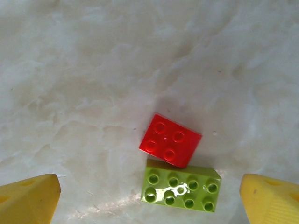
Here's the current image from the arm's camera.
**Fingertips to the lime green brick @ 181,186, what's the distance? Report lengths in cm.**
6.6 cm.

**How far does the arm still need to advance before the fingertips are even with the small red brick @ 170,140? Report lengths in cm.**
5.4 cm.

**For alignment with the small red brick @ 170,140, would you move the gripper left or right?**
Right.

